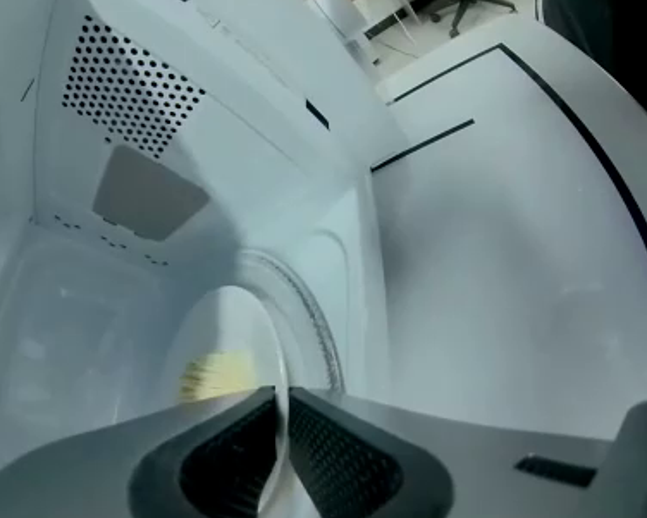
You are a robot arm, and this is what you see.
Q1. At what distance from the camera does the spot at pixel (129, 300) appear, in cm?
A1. About 25.1 cm

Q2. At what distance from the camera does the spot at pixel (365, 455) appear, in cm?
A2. About 6.5 cm

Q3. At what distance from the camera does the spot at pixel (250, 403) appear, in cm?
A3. About 8.8 cm

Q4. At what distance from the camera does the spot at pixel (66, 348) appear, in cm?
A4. About 18.0 cm

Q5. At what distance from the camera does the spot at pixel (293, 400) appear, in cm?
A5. About 9.6 cm

